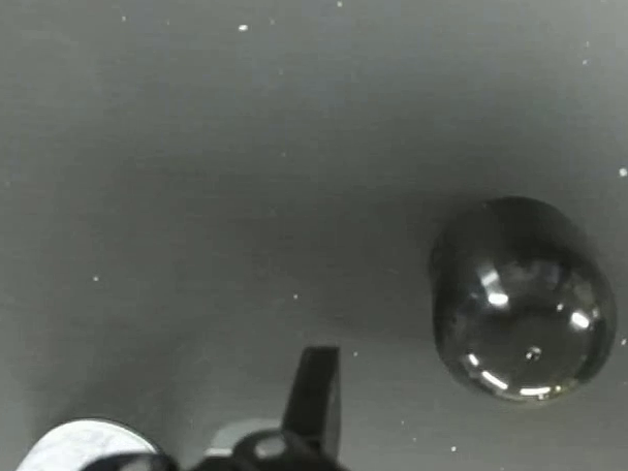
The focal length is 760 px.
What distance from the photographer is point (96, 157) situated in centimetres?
24.5

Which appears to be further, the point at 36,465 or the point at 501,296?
the point at 36,465

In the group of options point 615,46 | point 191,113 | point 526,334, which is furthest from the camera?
point 191,113

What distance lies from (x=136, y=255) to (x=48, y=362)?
5.4cm

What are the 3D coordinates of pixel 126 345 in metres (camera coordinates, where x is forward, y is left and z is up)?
(0.267, 0.064, -0.038)

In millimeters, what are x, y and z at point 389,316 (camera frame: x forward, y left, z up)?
(253, -26, -27)

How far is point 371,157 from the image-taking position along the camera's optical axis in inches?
9.24

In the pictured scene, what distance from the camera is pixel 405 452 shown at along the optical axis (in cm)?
27.2

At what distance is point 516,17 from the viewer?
21.6 cm

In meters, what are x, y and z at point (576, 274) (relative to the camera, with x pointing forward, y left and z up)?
(0.192, -0.069, -0.010)

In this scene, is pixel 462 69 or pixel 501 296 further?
pixel 462 69

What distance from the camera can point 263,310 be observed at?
257mm

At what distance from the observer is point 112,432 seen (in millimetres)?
273

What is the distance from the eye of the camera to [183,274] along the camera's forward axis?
25.6cm

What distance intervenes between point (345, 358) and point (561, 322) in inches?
3.59

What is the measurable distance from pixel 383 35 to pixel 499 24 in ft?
0.11

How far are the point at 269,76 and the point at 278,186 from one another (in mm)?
33

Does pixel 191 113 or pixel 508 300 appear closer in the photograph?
pixel 508 300

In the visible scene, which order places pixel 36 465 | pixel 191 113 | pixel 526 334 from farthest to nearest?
pixel 36 465 → pixel 191 113 → pixel 526 334

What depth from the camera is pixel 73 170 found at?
247 millimetres

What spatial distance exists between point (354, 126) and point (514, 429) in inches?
4.84

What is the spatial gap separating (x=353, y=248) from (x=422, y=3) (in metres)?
0.08

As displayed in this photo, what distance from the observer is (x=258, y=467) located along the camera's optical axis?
0.11 m
